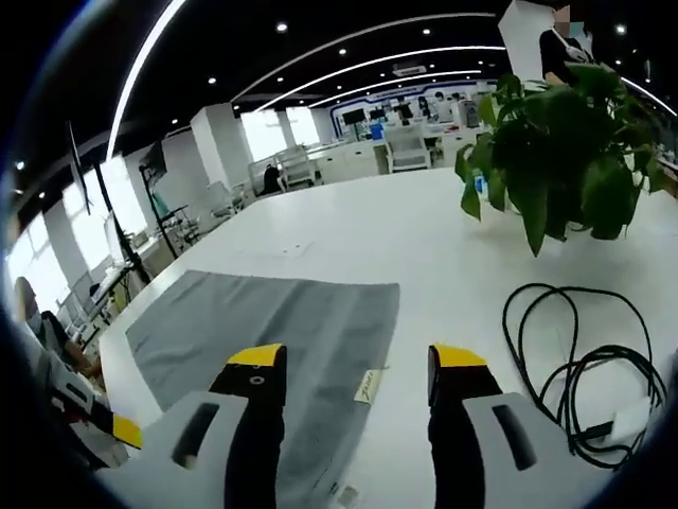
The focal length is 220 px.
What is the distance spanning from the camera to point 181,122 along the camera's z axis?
10.751ft

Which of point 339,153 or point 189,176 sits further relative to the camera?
point 189,176

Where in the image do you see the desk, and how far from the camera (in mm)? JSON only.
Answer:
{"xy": [424, 239], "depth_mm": 416}

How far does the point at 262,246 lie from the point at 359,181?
53.2cm

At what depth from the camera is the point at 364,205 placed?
66.5 centimetres

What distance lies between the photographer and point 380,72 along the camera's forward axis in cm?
494.0

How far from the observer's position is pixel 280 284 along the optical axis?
41.1cm

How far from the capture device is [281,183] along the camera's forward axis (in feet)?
8.569

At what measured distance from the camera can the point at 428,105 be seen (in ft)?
15.648

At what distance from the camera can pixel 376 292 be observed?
32.7 cm

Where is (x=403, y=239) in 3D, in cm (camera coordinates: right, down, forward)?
(10.5, -1.7, 43.8)

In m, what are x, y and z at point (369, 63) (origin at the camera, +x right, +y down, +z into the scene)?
(0.426, -4.221, 3.815)

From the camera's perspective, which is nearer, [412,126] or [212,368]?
[212,368]

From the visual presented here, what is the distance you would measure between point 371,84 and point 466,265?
6948mm

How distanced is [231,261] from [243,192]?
10.572 ft

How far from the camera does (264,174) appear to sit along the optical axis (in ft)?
8.959

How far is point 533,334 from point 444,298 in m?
0.134

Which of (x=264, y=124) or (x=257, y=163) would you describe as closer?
(x=257, y=163)
